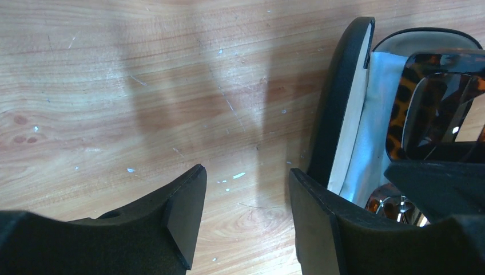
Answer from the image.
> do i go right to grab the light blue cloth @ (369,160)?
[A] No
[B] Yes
[B]
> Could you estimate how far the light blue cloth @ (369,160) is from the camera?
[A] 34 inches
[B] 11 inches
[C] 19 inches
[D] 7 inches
[D]
